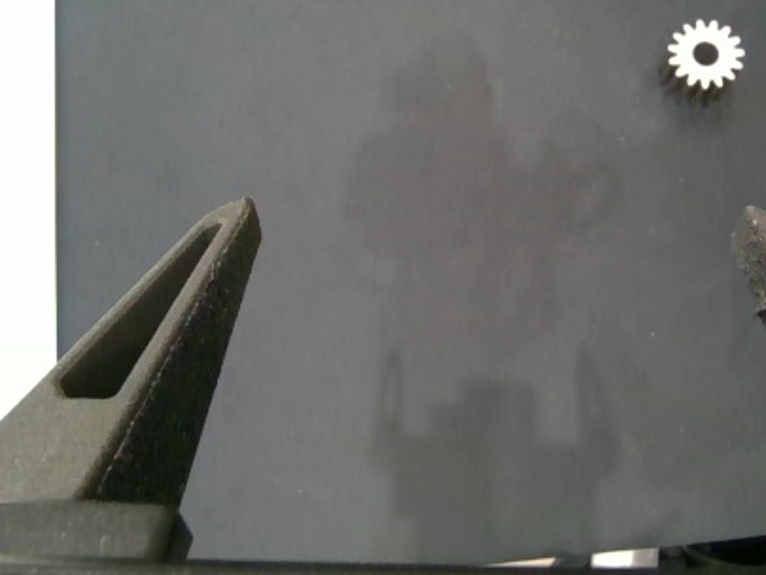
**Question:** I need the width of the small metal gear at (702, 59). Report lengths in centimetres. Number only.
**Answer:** 4.2

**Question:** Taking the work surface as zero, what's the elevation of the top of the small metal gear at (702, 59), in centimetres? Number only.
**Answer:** 1.8

